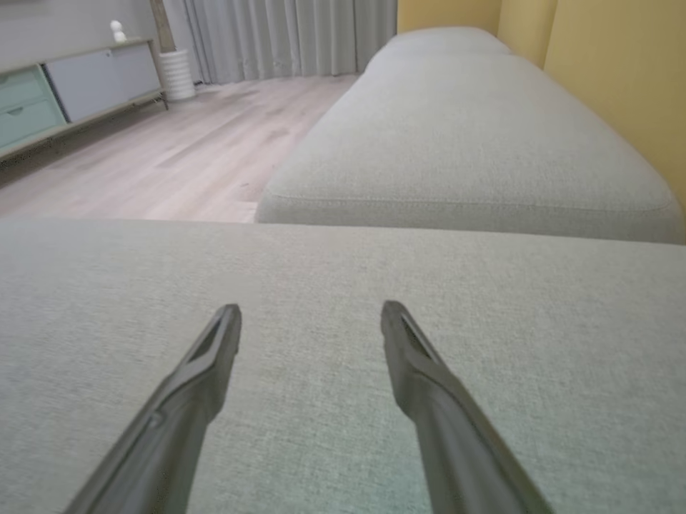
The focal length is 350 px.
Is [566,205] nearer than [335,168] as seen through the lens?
Yes

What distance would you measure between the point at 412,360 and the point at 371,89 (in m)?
0.951

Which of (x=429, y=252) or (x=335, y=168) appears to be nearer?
(x=429, y=252)

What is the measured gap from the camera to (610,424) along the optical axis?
0.532ft

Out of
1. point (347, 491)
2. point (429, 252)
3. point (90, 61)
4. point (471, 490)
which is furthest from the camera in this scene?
point (90, 61)

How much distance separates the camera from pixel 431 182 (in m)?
0.477

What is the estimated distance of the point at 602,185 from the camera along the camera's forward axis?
0.448 meters

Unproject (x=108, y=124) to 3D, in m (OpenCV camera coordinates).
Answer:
(-1.760, -1.003, 2.538)

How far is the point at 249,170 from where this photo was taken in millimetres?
1519

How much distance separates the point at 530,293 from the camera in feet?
0.799

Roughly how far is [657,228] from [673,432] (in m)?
0.361

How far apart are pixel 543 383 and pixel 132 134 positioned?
2666 mm

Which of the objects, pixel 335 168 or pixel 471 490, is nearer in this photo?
pixel 471 490

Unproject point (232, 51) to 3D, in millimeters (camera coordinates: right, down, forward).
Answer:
(-1060, -1975, 3418)

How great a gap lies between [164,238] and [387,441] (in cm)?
29.1

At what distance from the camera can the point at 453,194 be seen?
46.2 cm

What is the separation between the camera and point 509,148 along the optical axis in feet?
1.687

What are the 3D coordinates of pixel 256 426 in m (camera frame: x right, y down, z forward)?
(-0.042, 0.082, 0.160)

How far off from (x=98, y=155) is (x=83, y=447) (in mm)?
2268

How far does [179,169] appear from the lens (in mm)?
1612

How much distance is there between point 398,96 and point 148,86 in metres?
2.455

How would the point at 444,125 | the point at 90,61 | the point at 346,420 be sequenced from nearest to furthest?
1. the point at 346,420
2. the point at 444,125
3. the point at 90,61

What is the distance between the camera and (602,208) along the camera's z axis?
1.417ft
